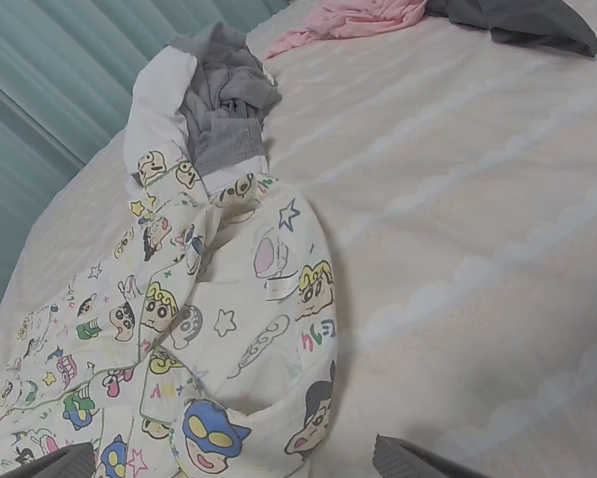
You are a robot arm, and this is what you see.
Operator: Work out how far the surface at (128,470) is from the camera's viewpoint. Measure in centimeters. Roughly is fine. Digits only.
Robot: 16
Operator: How far is the surface at (84,47) from me, looking through this camera? Measure in centimeters. Roughly is fine. Digits only.
Robot: 101
Operator: Which of the surface at (339,119) and the surface at (108,75) is the camera farther from?
Robot: surface at (108,75)
Operator: What's the distance from my viewpoint to the surface at (68,60)? Measure in centimeters. Roughly is fine. Digits only.
Robot: 100
Operator: How much is the distance from the surface at (212,138) to the surface at (108,75)? Measure in centimeters. Roughly is fine. Digits only.
Robot: 126
Operator: I want to know how far the surface at (419,440) is from the camera. Measure in centimeters. Roughly is fine. Digits only.
Robot: 13
